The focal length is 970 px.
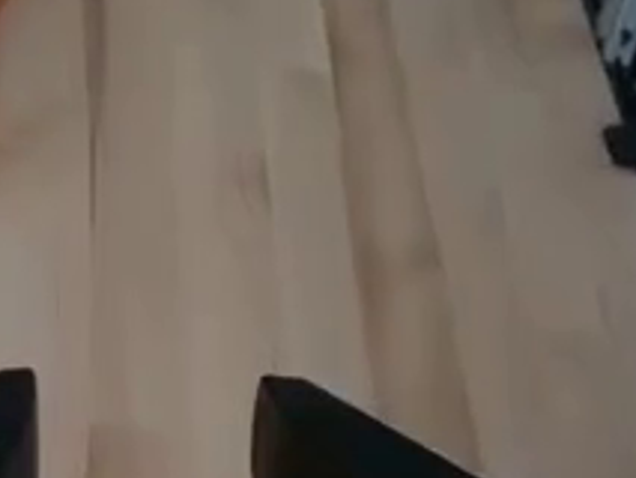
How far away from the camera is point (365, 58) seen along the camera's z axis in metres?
0.565

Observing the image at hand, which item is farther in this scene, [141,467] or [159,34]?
[159,34]

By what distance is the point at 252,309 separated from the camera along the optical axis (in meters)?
0.447

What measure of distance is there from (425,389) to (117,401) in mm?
151

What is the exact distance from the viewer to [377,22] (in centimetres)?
58.5

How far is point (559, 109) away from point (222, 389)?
0.998ft

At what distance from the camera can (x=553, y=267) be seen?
1.815 feet

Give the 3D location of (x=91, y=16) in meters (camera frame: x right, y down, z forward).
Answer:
(-0.115, -0.115, 0.486)

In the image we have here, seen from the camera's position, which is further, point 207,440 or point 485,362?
point 485,362

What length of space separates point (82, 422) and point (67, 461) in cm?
1.8

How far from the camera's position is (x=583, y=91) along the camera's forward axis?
25.28 inches

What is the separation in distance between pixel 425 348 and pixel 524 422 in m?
0.057

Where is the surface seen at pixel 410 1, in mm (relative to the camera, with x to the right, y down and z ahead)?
(51, -141, 608)

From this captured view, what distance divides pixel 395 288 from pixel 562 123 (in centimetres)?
18.4

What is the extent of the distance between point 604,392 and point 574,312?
0.144 ft

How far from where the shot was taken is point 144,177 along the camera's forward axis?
453mm

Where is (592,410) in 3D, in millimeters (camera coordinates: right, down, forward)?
(129, 84, 516)

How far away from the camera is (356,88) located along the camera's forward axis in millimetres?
550

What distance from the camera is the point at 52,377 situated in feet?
1.256

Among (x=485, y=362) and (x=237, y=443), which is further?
(x=485, y=362)

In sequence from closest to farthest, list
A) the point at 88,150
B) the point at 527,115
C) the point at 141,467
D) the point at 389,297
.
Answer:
the point at 141,467 → the point at 88,150 → the point at 389,297 → the point at 527,115

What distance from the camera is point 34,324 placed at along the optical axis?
0.390 metres

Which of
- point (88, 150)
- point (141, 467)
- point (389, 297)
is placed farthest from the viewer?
point (389, 297)
